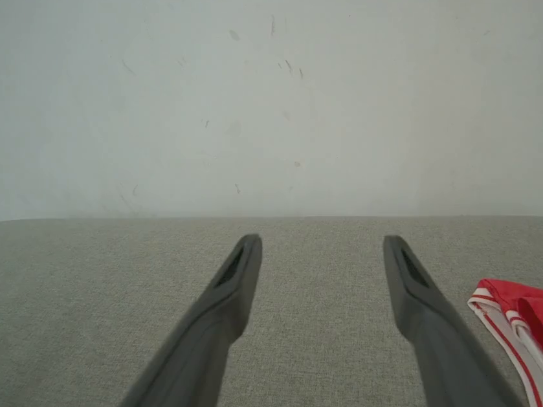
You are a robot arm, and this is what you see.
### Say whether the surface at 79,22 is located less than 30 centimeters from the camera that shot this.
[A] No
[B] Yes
[A]

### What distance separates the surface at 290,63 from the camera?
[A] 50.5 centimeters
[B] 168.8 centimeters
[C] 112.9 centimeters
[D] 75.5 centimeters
[A]

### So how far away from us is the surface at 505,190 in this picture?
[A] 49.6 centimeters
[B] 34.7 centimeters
[A]

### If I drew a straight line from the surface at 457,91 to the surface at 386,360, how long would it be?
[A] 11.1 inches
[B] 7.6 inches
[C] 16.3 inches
[C]

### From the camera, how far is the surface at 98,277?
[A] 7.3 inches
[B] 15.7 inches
[B]

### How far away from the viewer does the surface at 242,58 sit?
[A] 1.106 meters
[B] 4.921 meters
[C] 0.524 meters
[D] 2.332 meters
[C]

